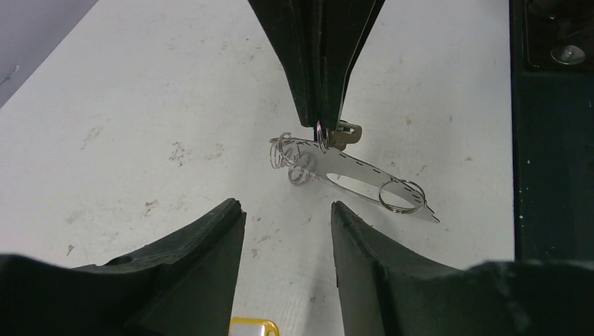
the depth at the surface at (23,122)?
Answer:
About 44.6 centimetres.
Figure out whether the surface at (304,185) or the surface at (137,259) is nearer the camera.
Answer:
The surface at (137,259).
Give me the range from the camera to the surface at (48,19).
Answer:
About 55.5 centimetres.
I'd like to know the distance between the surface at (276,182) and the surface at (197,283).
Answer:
About 23.6 centimetres.
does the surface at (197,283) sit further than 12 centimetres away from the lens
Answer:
No.
